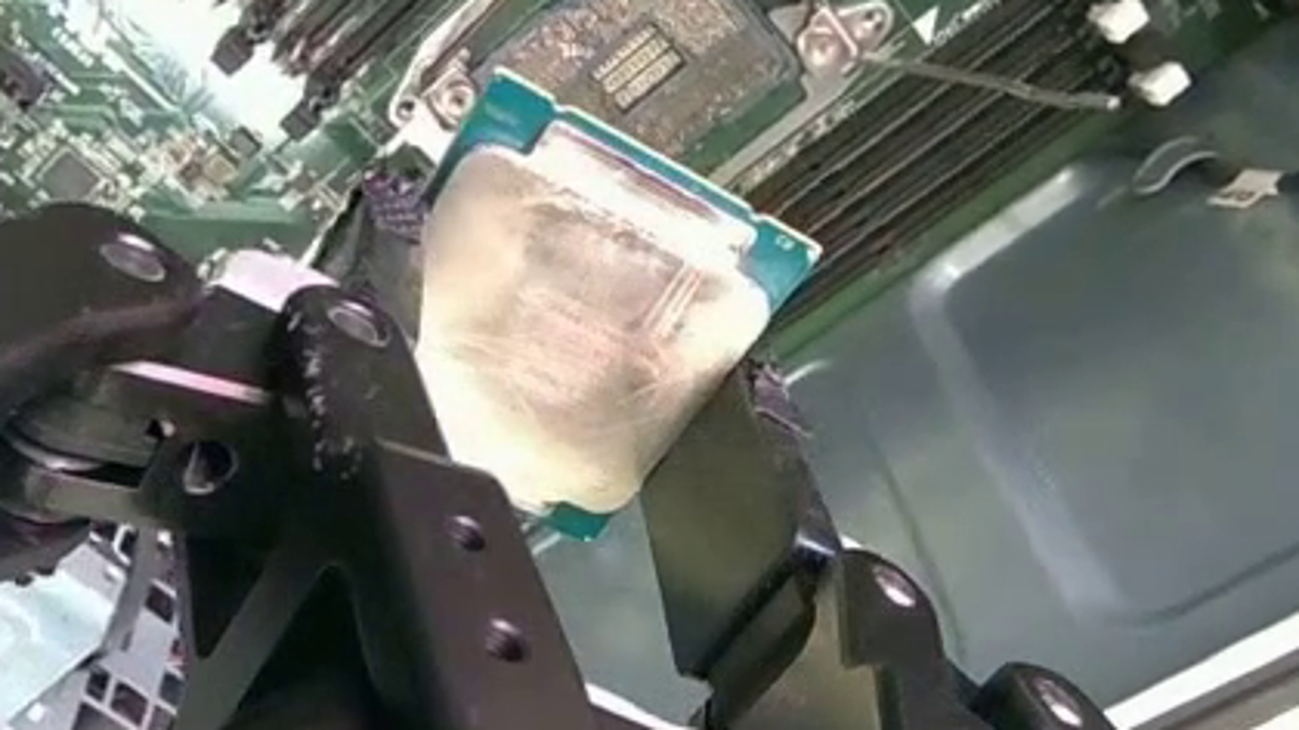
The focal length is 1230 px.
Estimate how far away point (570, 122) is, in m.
0.14
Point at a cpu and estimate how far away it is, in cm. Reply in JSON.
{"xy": [579, 310], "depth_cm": 14.5}
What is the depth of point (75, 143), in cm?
29.9
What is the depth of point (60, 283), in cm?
9.6
